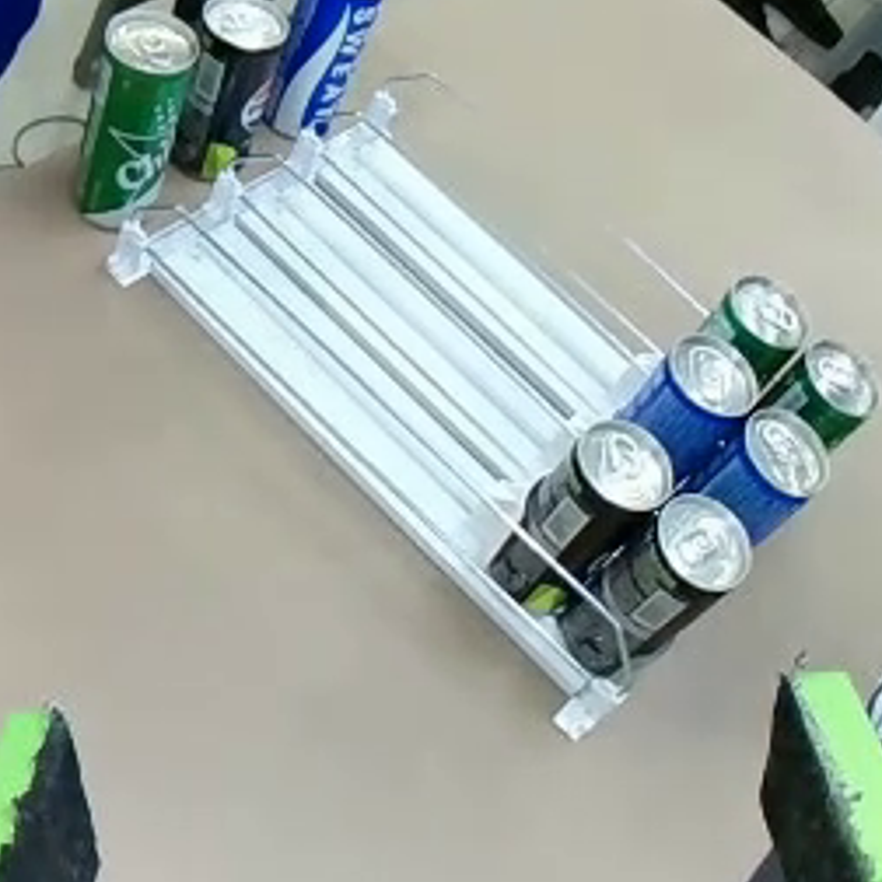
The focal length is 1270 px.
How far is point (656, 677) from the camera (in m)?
0.69
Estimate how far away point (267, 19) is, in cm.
74.0
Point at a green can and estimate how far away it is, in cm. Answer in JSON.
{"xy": [827, 386], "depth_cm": 65.7}
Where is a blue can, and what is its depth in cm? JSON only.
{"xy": [771, 474], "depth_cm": 60.9}
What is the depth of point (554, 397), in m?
0.78
